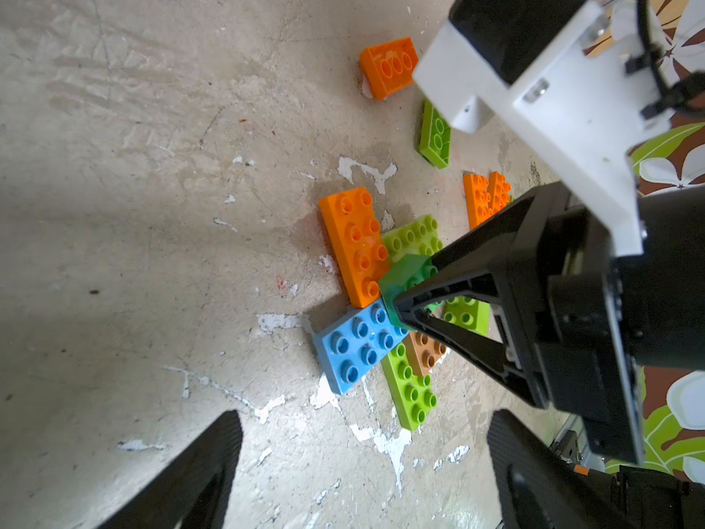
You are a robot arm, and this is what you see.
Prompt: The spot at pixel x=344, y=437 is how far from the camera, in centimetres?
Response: 18.0 cm

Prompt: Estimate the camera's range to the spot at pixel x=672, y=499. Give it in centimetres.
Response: 29.2 cm

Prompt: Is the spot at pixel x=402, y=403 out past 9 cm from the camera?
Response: yes

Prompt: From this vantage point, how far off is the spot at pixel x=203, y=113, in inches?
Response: 5.7 in

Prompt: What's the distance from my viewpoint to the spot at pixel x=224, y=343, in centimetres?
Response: 14.1 cm

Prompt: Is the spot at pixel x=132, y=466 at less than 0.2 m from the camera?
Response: yes

